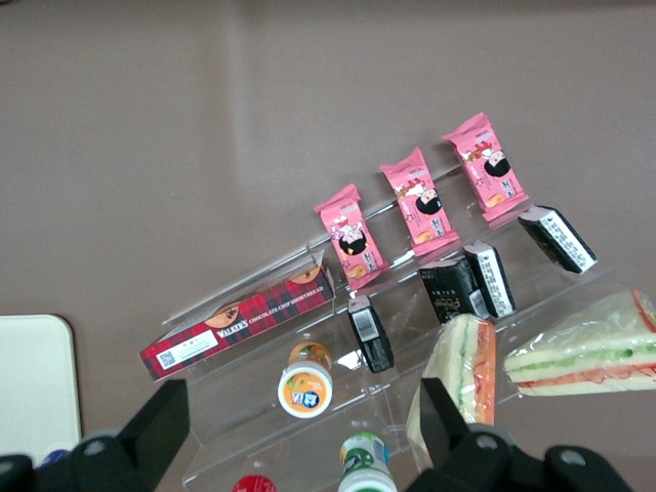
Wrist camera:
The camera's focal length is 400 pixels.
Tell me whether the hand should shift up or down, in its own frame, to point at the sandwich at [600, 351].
down
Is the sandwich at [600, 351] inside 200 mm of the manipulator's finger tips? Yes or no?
no
